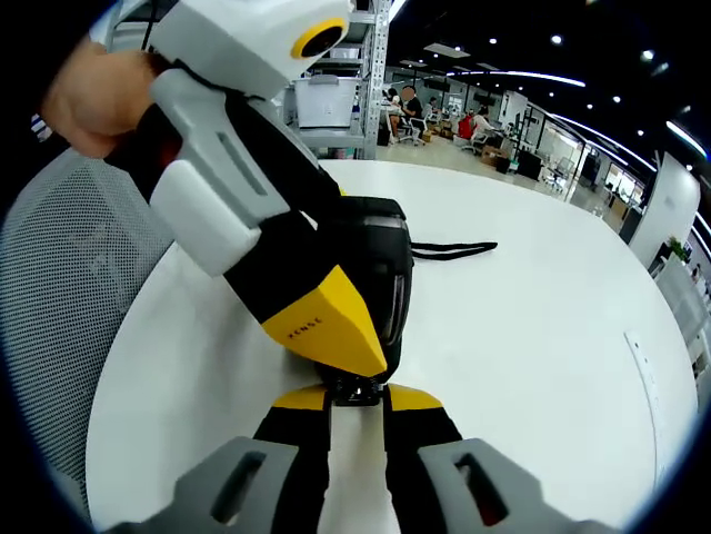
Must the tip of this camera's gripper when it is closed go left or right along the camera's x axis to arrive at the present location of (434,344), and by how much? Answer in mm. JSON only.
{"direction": "right", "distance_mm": 48}

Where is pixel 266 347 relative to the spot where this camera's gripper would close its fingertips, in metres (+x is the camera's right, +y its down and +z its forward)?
(-0.065, -0.014, 0.015)

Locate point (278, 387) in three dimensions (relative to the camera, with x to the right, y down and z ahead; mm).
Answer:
(-48, 67, 122)

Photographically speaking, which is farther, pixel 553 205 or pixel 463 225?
pixel 553 205

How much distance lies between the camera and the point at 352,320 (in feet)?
0.22

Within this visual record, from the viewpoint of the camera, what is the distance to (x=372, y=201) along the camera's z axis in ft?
0.36

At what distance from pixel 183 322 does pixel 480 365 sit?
0.22 meters

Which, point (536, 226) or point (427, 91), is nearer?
point (536, 226)

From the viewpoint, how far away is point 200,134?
3.9 centimetres

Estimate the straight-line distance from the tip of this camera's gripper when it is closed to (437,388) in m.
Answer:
0.04

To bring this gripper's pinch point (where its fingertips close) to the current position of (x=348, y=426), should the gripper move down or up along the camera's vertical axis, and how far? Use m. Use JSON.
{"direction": "down", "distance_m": 0.021}

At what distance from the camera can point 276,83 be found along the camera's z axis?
79mm

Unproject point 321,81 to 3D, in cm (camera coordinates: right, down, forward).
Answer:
(-16.2, -82.5, 74.6)

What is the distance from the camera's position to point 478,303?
18.1cm

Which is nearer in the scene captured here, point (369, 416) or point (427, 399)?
point (427, 399)

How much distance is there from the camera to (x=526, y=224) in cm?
31.1

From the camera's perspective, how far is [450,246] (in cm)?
22.7

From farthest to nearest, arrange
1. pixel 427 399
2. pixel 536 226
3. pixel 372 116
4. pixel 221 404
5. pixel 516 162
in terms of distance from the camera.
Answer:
1. pixel 516 162
2. pixel 372 116
3. pixel 536 226
4. pixel 221 404
5. pixel 427 399

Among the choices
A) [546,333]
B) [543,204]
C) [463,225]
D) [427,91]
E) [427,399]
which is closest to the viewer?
[427,399]

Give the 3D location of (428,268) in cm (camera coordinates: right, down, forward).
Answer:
(6.3, -0.6, 20.8)

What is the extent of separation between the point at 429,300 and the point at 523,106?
6350 mm

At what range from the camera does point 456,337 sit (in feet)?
0.51

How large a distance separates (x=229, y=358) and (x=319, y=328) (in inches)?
4.21

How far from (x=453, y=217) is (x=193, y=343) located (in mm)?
314

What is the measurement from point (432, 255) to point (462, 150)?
5151 mm

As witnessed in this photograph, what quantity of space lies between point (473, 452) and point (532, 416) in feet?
0.36

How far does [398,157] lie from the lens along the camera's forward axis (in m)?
3.04
